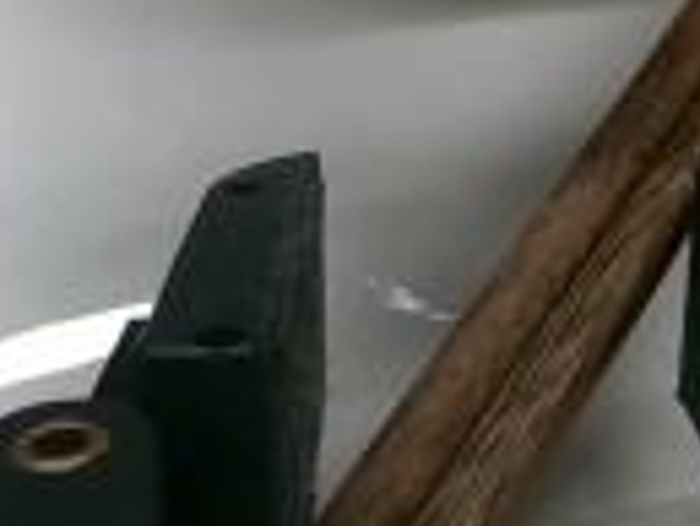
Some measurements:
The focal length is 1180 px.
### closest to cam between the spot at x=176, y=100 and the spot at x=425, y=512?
spot at x=425, y=512

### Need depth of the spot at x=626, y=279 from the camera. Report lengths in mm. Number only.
95

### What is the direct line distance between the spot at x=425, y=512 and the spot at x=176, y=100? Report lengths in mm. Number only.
69

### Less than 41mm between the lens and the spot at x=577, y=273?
Nope

